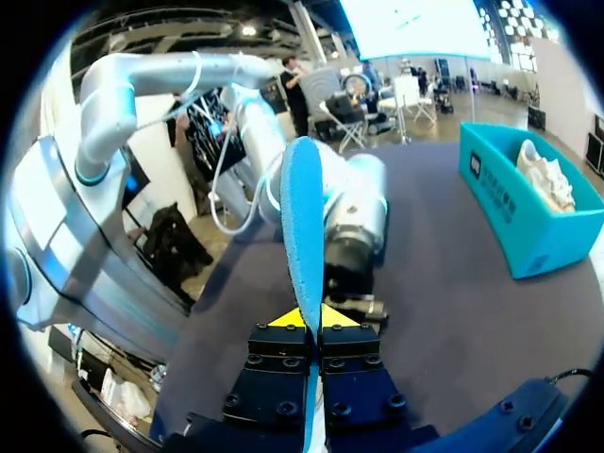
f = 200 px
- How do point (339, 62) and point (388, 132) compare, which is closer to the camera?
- Point (388, 132).
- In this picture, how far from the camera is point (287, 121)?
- 3.75 m.
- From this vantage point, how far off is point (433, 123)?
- 2.78 m.
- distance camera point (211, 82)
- 0.32 m.
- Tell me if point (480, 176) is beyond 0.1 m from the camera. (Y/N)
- Y.
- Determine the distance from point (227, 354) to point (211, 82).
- 0.58 m.
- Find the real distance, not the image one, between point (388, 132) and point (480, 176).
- 3.13 m.
